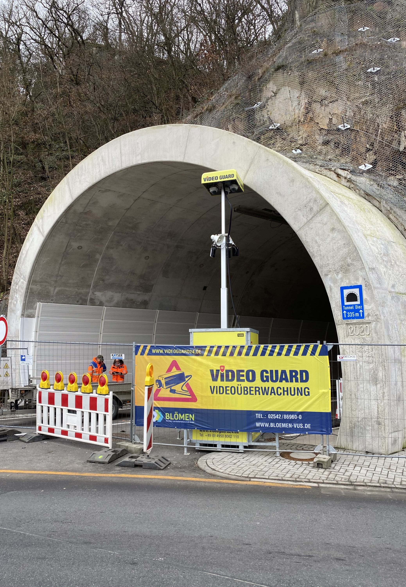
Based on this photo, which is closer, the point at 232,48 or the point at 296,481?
the point at 296,481

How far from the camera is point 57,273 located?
1382 cm

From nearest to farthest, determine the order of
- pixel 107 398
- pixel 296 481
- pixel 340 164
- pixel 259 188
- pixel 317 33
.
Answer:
pixel 296 481, pixel 107 398, pixel 259 188, pixel 340 164, pixel 317 33

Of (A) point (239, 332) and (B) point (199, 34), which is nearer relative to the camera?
(A) point (239, 332)

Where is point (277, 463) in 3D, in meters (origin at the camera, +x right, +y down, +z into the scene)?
(1.12, 2.57, 7.09)

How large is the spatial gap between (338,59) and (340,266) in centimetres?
1103

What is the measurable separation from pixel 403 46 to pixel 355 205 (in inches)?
317

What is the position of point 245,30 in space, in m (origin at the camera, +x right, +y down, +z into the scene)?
(2.23, -13.66, 24.41)

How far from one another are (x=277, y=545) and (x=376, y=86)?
1429 centimetres

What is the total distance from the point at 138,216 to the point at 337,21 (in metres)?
10.6

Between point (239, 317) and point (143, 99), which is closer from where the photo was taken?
point (239, 317)

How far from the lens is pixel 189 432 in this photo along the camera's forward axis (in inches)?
324

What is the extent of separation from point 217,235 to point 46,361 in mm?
6792

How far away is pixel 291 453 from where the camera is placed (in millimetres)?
7758

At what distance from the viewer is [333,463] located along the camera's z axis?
7.10 metres

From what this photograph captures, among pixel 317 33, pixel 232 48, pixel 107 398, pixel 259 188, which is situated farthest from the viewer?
pixel 232 48

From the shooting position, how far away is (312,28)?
55.2 ft

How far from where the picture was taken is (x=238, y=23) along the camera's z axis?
24359 mm

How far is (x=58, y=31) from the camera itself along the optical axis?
27516 millimetres

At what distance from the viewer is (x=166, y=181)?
1216 cm

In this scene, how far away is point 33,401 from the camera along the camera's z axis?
12.2 metres

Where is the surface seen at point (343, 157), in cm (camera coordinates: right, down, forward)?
(413, -399, 1380)

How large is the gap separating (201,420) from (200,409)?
7.2 inches
